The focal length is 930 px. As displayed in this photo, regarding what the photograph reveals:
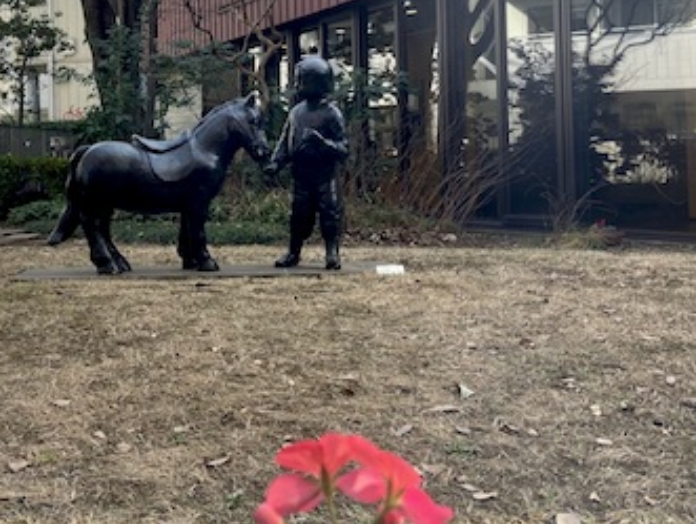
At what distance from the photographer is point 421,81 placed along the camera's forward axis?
11070mm

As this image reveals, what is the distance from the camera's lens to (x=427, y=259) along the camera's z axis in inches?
266

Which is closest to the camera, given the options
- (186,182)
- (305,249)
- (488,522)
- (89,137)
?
(488,522)

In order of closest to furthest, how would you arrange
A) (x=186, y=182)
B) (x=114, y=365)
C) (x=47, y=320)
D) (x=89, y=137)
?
1. (x=114, y=365)
2. (x=47, y=320)
3. (x=186, y=182)
4. (x=89, y=137)

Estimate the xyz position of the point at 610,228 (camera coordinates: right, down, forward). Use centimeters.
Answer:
(226, -31, 842)

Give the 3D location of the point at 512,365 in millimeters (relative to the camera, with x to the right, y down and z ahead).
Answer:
(628, 393, 3789)

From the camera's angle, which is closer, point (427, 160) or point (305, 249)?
point (305, 249)

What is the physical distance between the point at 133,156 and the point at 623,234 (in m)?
4.72

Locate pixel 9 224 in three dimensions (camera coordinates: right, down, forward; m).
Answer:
(-4.13, -0.45, 10.93)

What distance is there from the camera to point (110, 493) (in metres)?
2.60

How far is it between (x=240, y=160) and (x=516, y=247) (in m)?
3.51

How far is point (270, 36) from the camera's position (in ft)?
48.2

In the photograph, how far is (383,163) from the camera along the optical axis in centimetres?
982

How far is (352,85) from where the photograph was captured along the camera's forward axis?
10.3 m

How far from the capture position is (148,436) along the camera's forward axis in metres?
3.02

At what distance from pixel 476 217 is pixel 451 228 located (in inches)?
50.6

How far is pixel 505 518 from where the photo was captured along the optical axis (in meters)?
2.53

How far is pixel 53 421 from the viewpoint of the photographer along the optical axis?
311 cm

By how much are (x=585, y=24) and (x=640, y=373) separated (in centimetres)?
593

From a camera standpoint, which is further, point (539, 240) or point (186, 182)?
point (539, 240)

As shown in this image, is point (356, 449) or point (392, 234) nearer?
point (356, 449)

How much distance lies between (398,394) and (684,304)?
2084mm

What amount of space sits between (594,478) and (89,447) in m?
1.51
